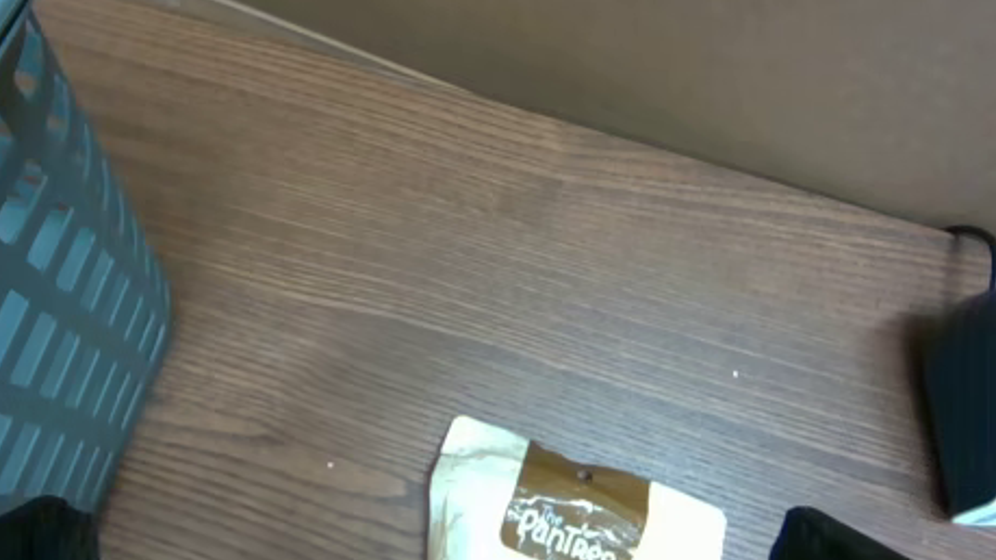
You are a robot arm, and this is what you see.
Based on the image, should the gripper go right or left to steer clear of the printed label? Return JSON.
Answer: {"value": "left"}
The location of the brown snack bag at (576, 550): how do I move the printed label at (580, 504) there, using the camera's left/right, up/down and forward/back? (Unit: mm) Positive means right and down and forward. Return JSON.
Answer: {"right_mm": -4, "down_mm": 21, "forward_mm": -7}
